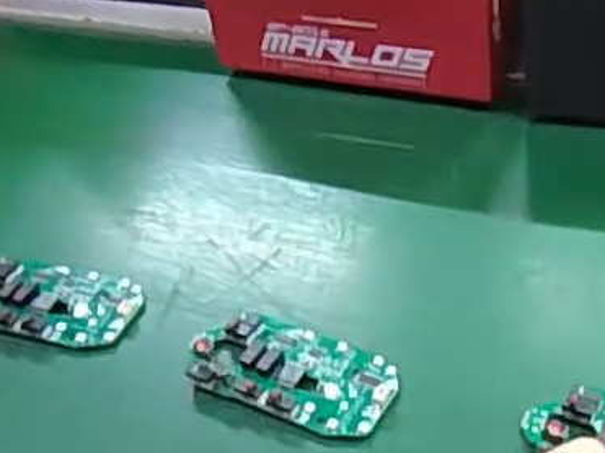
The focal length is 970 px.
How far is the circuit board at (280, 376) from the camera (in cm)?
41.9
